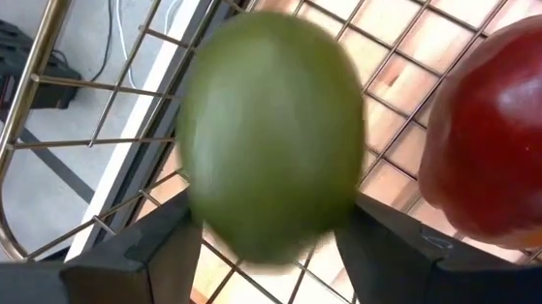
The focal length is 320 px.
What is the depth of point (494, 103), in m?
0.101
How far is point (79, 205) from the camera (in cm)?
141.1
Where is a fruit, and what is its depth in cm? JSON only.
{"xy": [270, 130], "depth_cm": 6.6}
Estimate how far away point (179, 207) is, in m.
0.085
